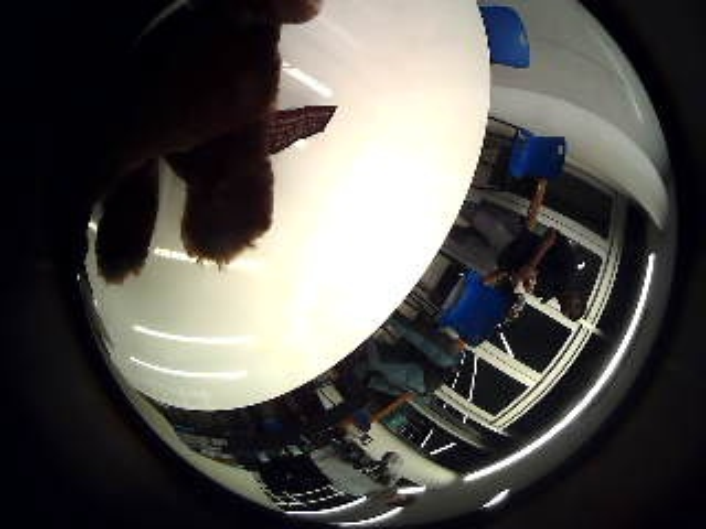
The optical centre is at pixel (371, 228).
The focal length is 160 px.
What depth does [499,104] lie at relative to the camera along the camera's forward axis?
114.6 centimetres

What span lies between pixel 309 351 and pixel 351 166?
0.255m

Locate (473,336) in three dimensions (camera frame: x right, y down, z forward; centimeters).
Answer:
(68.8, 78.1, 90.1)

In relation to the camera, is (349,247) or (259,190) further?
(349,247)

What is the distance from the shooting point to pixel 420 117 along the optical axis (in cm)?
15.8

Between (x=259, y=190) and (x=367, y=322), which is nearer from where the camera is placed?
(x=259, y=190)

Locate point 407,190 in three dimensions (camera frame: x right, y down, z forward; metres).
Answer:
(0.039, -0.039, 0.193)

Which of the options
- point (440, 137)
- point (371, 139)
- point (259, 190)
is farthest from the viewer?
point (440, 137)

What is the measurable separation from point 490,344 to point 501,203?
1.992 metres

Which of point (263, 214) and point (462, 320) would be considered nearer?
point (263, 214)

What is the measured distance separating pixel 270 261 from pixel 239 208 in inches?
2.69

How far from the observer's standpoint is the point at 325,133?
4.18 inches

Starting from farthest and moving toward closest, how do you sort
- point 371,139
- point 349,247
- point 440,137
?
1. point 440,137
2. point 349,247
3. point 371,139

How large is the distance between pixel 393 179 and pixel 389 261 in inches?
4.54

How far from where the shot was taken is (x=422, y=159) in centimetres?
18.9

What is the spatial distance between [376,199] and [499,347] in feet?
9.283

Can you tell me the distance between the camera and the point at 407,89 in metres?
0.131

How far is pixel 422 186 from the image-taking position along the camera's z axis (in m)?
0.211

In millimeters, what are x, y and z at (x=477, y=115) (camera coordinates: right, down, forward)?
(198, -207, 248)

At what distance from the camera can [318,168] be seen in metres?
0.115

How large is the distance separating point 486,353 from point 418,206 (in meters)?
2.683

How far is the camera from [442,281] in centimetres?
229.4

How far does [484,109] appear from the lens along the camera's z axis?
10.26 inches
